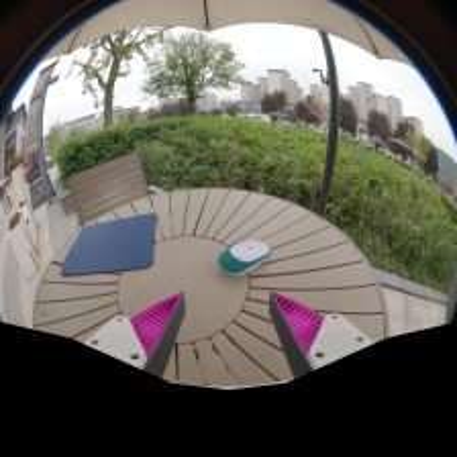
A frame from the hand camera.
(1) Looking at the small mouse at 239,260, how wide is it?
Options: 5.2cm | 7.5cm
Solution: 5.2cm
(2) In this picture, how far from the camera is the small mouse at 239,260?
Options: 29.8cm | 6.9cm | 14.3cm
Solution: 29.8cm
